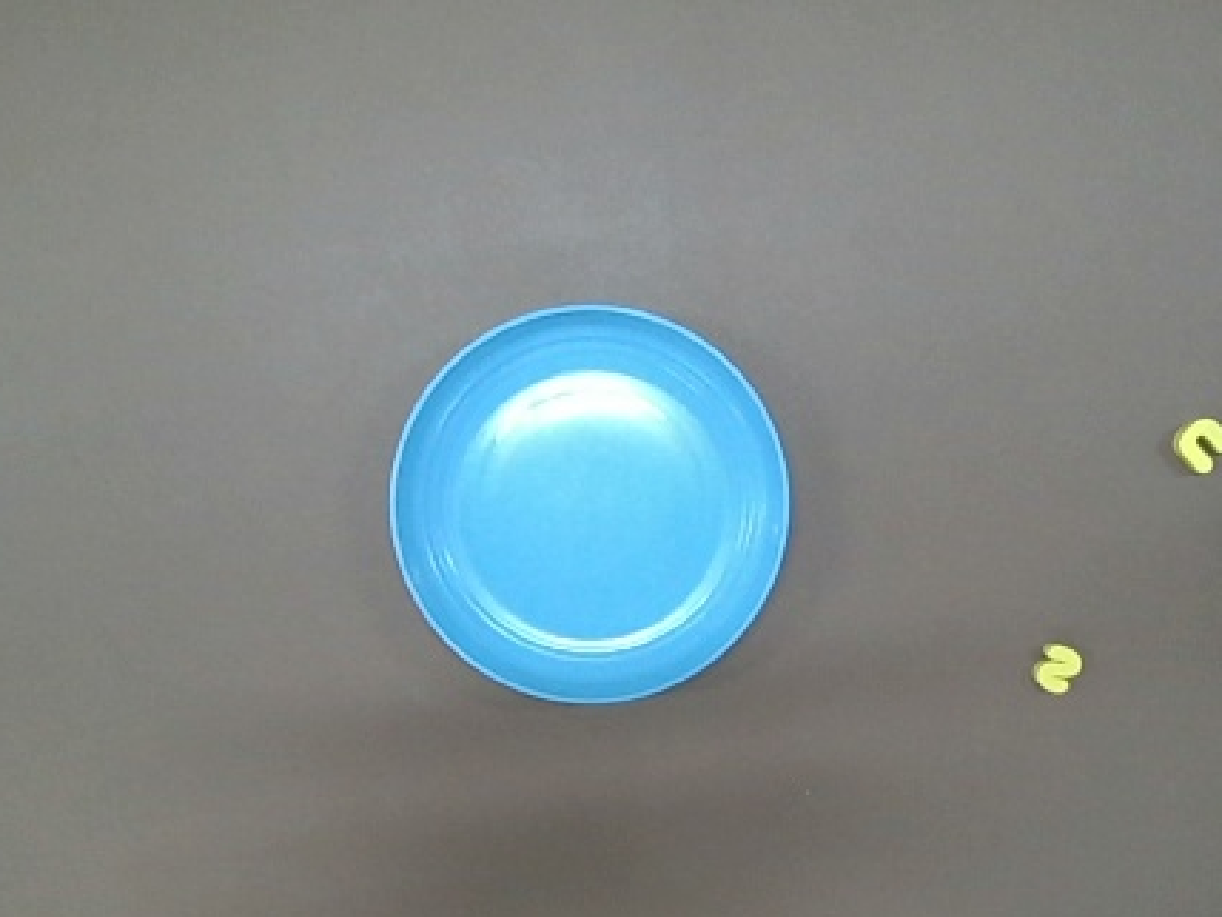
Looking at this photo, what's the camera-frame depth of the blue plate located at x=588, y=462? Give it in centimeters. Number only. 56.0
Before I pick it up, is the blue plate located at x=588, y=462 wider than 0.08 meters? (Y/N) Y
